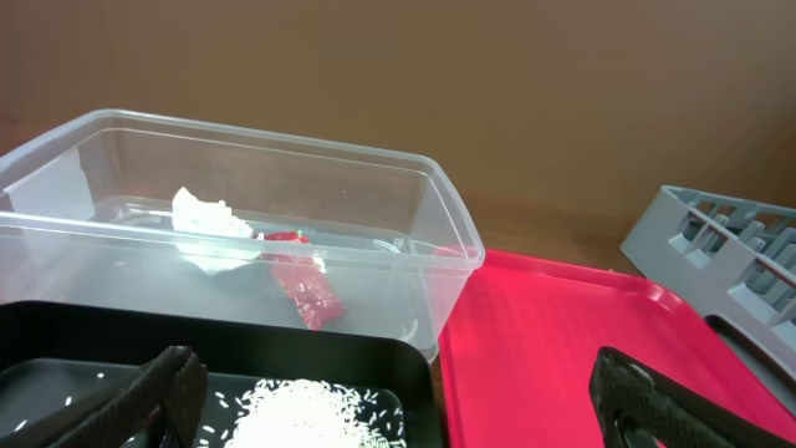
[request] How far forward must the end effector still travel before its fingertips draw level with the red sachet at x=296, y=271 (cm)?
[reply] 14.4 cm forward.
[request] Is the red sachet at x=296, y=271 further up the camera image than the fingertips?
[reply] Yes.
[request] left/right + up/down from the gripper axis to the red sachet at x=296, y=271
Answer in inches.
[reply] The alignment correction needed for the red sachet at x=296, y=271 in gripper coordinates is 2.5 in left and 2.6 in down.
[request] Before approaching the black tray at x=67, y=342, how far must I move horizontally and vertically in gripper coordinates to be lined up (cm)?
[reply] Move the gripper 20.5 cm left and 10.2 cm down.
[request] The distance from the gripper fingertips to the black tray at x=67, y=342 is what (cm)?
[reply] About 25.8 cm straight-line.
